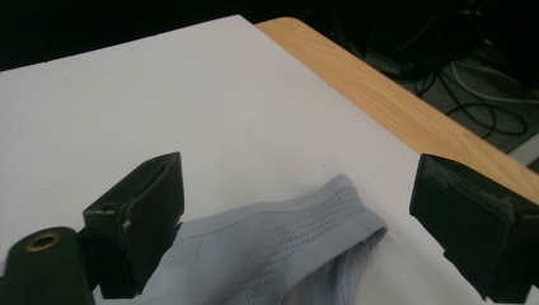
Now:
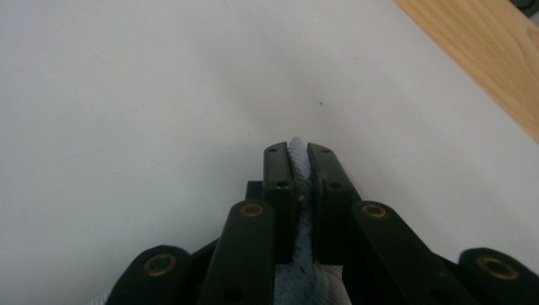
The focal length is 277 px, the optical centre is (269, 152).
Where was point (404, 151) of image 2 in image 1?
[378, 194]
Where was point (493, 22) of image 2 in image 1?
[439, 127]
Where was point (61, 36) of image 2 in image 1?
[180, 129]
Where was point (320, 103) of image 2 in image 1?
[324, 166]
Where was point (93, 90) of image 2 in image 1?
[194, 155]
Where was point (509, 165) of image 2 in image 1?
hidden
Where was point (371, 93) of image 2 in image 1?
[355, 161]
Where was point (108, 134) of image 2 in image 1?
[201, 176]
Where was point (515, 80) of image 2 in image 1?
[459, 161]
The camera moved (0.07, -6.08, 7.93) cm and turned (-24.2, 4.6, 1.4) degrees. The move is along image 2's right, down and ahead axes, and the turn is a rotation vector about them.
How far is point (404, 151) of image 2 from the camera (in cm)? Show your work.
In image 1: (378, 194)
Lens distortion: small
Without the rotation = (378, 194) rotated by (24.2, -4.6, -1.4) degrees = (355, 73)
Disparity in y = 73 - 151 = -78 px
Pixels from centre = 73 - 152 = -79 px
Depth = (focal length * move down - pixels from centre * move ahead) / disparity = (277 * (-6.08) - (-79) * 7.93) / (-78) = (-1684.16 - (-626.47)) / (-78) = -1057.69 / (-78) = 13.6 cm
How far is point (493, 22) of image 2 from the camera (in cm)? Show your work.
In image 1: (439, 127)
Lens distortion: small
Without the rotation = (439, 127) rotated by (24.2, -4.6, -1.4) degrees = (429, -4)
Disparity in x = 429 - 493 = -64 px
Pixels from centre = 429 - 269 = 160 px
Depth = (focal length * move right - pixels from centre * move ahead) / disparity = (277 * 0.07 - 160 * 7.93) / (-64) = (19.39 - 1268.8) / (-64) = -1249.41 / (-64) = 19.5 cm
